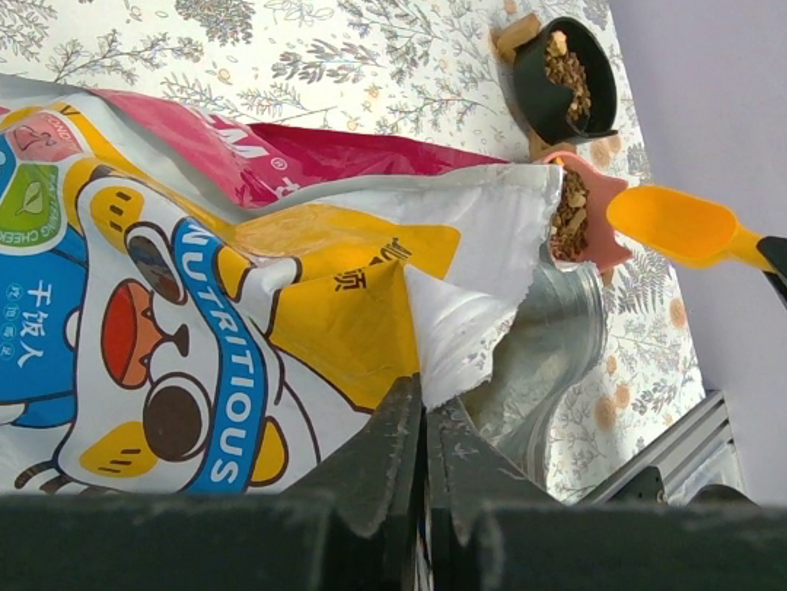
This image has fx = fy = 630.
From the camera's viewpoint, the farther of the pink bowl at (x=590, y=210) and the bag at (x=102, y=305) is the pink bowl.
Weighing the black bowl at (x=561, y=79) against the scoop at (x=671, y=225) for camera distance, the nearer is the scoop.
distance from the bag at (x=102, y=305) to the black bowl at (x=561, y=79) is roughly 57 cm
